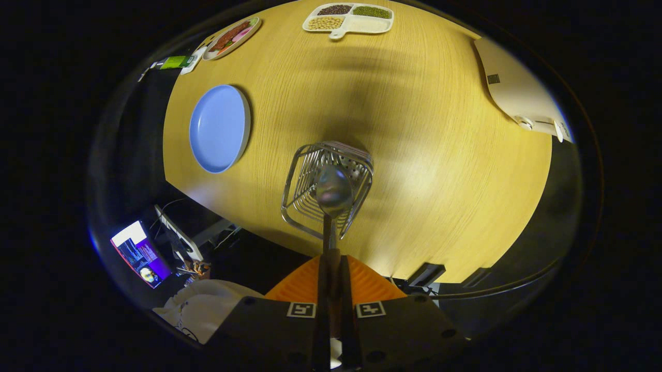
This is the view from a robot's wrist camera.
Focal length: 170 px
[request] Give the 3D distance separating the wood-grain desk at pixel 414,155 and the blue plate at pixel 220,128. Measure in cm. A rough figure will do.
[reply] 38 cm
[request] How much distance lies between the spot at pixel 320,296 and the spot at pixel 331,102, point to point, in cm? A rough figure will do.
[reply] 26 cm
[request] How far does the blue plate at pixel 220,128 lie from the point of view of this shot, in cm? A rough figure will do.
[reply] 27 cm
